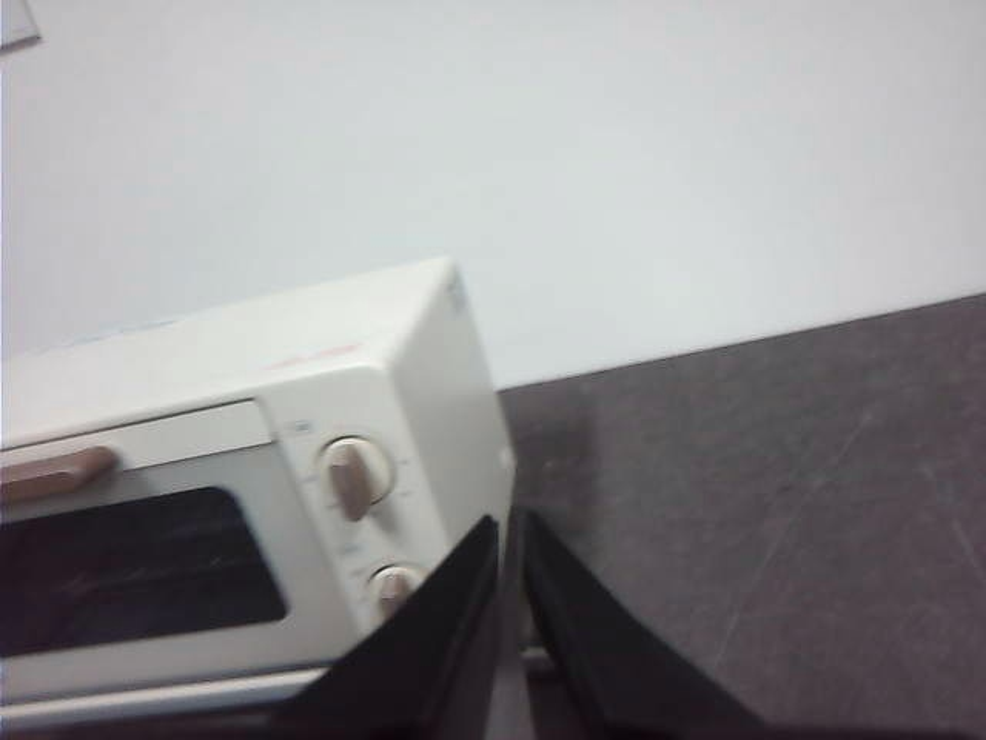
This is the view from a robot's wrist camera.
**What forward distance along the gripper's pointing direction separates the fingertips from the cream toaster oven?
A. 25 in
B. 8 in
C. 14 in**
B

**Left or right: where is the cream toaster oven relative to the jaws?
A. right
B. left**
B

